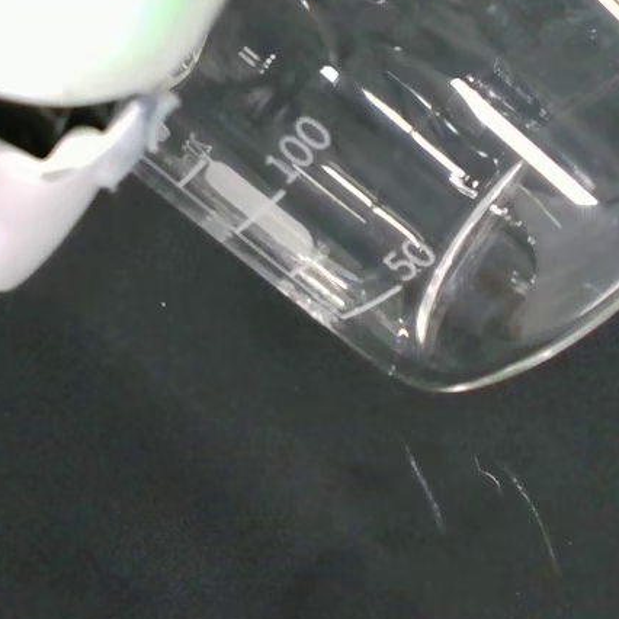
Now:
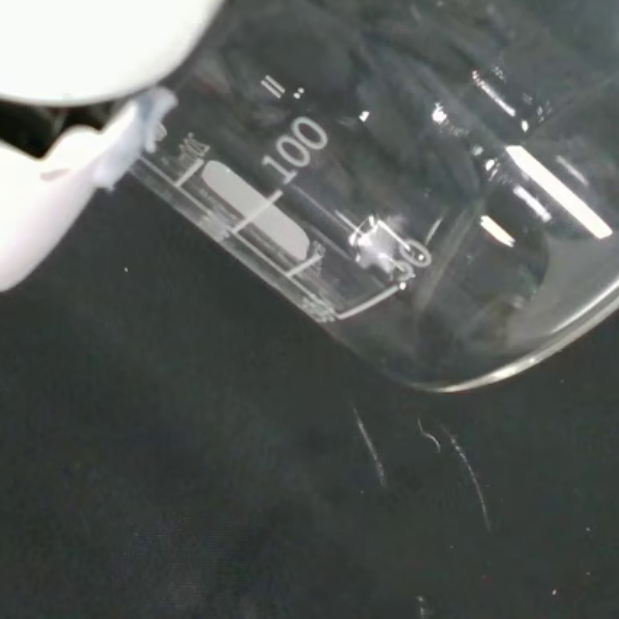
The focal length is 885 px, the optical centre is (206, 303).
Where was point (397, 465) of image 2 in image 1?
[454, 505]
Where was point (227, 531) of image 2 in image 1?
[274, 574]
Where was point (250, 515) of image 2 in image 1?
[298, 557]
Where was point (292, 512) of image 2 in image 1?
[343, 554]
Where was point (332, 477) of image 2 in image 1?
[384, 517]
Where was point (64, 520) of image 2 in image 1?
[103, 562]
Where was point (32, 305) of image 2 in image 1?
[69, 340]
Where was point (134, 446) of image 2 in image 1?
[174, 484]
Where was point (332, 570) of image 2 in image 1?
[388, 618]
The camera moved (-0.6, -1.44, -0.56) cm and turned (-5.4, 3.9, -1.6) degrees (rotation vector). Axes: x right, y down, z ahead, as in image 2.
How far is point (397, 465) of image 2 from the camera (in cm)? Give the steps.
Match in image 1: (454, 505)
Lens distortion: small
With the camera's turn undone = (454, 505) rotated by (5.4, -3.9, 1.6) degrees = (382, 422)
Shift in y = 422 − 465 = -43 px
Pixels from centre = 422 − 303 = 119 px
Depth = (focal length × move down − pixels from centre × move ahead) ÷ shift = (885 × (-1.44) − 119 × (-0.56)) ÷ (-43) = (-1274.4 − (-66.64)) ÷ (-43) = -1207.76 ÷ (-43) = 28.1 cm
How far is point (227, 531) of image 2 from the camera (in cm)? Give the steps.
Match in image 1: (274, 574)
Lens distortion: small
With the camera's turn undone = (274, 574) rotated by (5.4, -3.9, 1.6) degrees = (206, 485)
Shift in y = 485 − 531 = -46 px
Pixels from centre = 485 − 303 = 182 px
Depth = (focal length × move down − pixels from centre × move ahead) ÷ shift = (885 × (-1.44) − 182 × (-0.56)) ÷ (-46) = (-1274.4 − (-101.92)) ÷ (-46) = -1172.48 ÷ (-46) = 25.5 cm
